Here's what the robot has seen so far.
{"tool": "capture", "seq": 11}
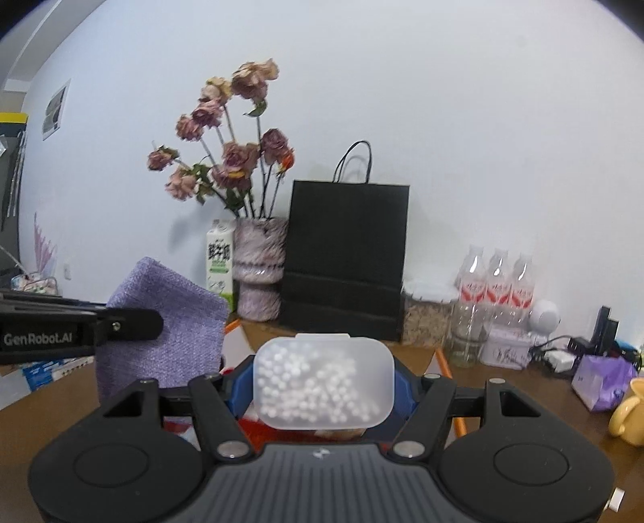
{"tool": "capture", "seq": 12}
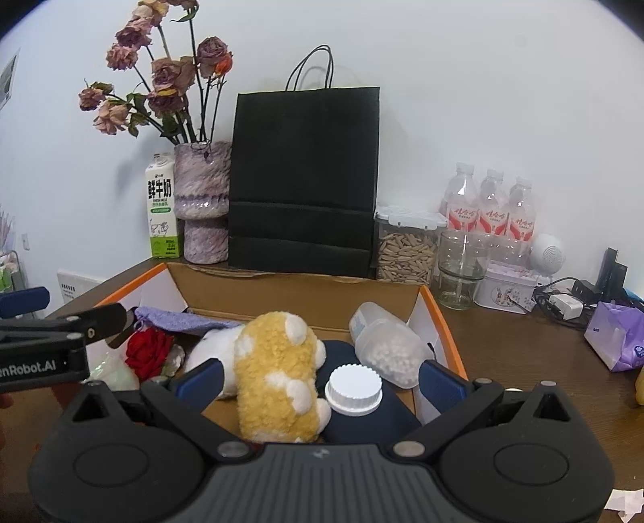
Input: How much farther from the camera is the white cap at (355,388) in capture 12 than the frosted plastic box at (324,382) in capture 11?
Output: 0.084 metres.
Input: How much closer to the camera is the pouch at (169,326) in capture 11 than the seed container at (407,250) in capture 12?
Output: 0.286 metres.
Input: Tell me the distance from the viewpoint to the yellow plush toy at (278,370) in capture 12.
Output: 0.184 metres.
